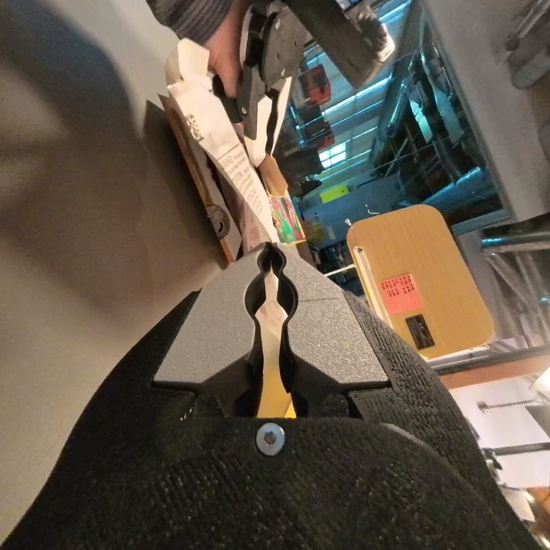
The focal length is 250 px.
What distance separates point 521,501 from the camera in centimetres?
156.1

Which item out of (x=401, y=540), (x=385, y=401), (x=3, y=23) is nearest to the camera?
(x=401, y=540)

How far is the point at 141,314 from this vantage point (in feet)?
0.52

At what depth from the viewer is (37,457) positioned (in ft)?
0.31

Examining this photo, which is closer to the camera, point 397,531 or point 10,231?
point 397,531

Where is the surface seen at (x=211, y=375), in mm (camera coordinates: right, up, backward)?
(-17, -27, -67)

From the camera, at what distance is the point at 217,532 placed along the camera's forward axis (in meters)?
0.04

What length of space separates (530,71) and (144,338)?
137.96 inches

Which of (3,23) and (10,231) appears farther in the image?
(3,23)

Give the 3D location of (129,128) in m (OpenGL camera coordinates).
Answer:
(-0.122, 0.124, -0.204)

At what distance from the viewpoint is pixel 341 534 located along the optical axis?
0.133ft

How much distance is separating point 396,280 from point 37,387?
600 millimetres

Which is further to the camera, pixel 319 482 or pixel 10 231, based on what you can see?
pixel 10 231

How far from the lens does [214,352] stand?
0.07 meters

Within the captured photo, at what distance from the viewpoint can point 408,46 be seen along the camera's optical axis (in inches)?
144.34

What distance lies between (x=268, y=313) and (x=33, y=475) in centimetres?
12.8

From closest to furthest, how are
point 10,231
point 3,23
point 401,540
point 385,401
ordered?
1. point 401,540
2. point 385,401
3. point 10,231
4. point 3,23

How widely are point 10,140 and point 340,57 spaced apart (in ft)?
0.67

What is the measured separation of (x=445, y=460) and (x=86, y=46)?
31.2cm

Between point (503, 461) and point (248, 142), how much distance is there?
620.2 centimetres

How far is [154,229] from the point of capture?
193mm

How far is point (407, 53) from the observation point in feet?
12.29

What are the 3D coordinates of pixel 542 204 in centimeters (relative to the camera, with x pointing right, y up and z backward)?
(248.6, 66.1, -230.9)
